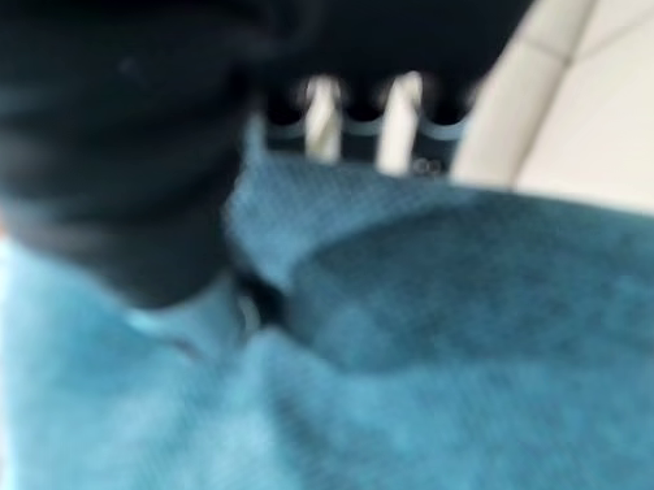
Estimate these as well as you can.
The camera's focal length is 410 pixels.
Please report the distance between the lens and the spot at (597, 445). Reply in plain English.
In this image, the depth of the spot at (597, 445) is roughly 3.7 inches.

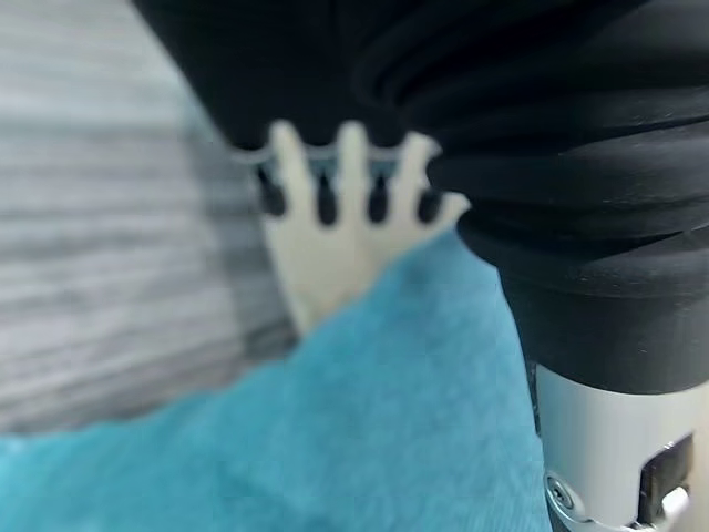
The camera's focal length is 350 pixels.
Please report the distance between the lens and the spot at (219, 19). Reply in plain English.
In this image, the depth of the spot at (219, 19) is roughly 2.6 inches.

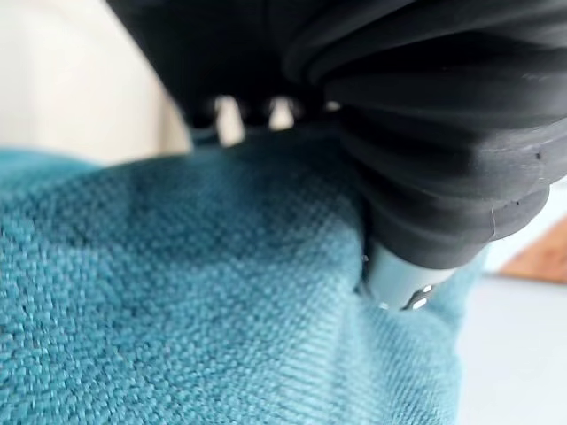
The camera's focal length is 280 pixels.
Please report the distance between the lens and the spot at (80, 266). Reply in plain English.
In this image, the depth of the spot at (80, 266) is roughly 2.5 inches.

